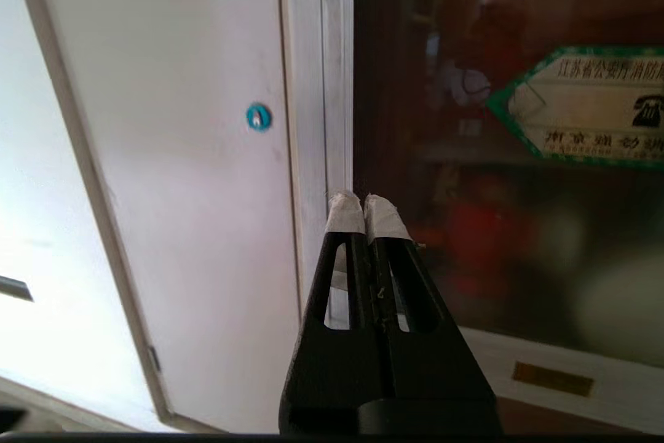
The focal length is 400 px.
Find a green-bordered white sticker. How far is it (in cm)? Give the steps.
Pixel: (610, 105)
Edge pixels: (603, 163), (605, 47)
Span in the image = sqrt((605 - 603)**2 + (163 - 47)**2) = 116 px
Actual span ~ 11.6 cm
Distance = focal length * actual span / span in the image = 400 * 11.6 / 116 = 40.0 cm
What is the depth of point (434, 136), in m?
0.47
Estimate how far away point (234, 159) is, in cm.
83.1
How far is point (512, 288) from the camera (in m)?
0.52
